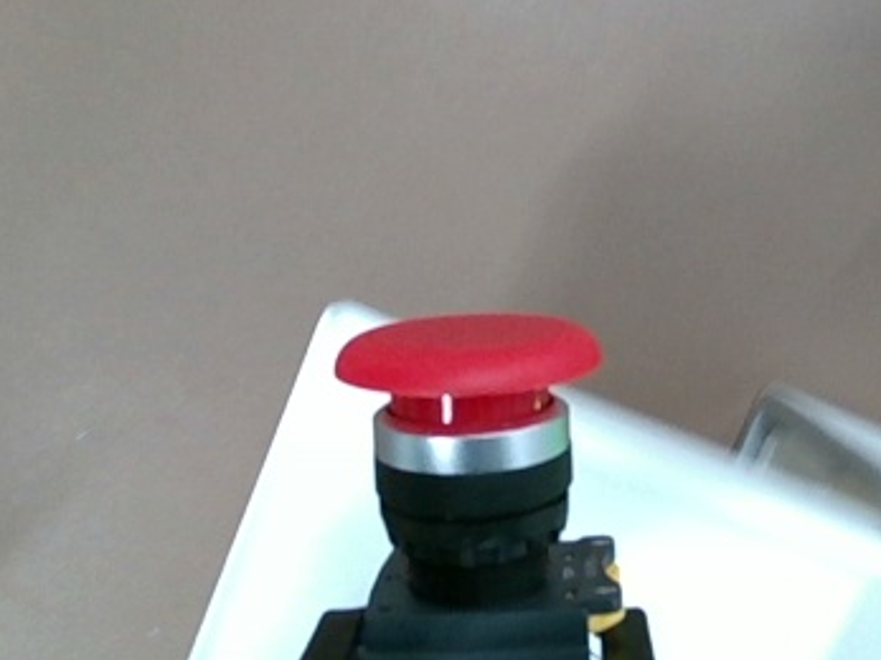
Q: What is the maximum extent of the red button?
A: 3.9 centimetres.
